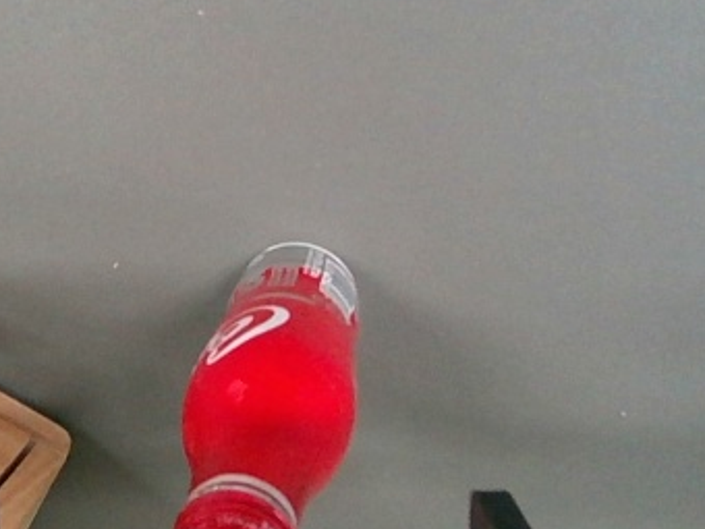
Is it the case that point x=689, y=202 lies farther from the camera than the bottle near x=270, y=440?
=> Yes.
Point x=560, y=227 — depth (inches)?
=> 13.3 in.
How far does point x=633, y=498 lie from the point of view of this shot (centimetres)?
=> 37.6 cm.
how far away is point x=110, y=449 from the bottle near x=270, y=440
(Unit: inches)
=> 7.5 in.
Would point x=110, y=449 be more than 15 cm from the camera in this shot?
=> Yes.
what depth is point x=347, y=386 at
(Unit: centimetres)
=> 23.8 cm.
